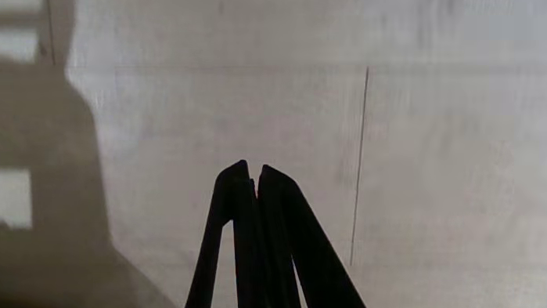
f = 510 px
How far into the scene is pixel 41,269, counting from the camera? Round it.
49 centimeters
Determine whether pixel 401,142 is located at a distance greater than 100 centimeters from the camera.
no
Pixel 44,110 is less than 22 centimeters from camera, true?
no
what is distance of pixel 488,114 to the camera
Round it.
50 centimeters
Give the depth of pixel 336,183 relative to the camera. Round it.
50 centimeters
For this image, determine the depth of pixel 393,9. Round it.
47 centimeters
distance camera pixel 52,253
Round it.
49 centimeters
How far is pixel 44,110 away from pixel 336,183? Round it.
29 centimeters
